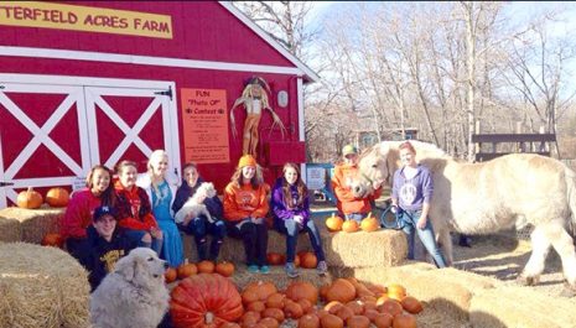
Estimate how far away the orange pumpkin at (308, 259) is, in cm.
552.3
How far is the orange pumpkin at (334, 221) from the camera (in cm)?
576.6
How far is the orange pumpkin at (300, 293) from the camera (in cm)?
489.8
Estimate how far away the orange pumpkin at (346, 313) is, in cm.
434.0
